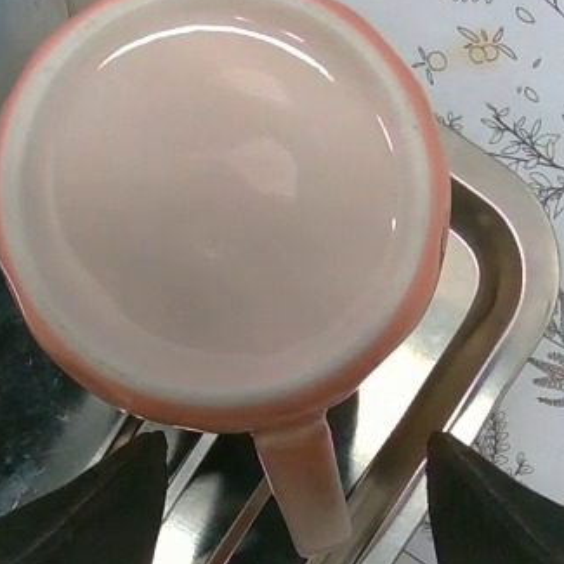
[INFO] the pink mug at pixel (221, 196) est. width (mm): 77
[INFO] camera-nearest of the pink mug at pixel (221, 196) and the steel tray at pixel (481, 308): pink mug
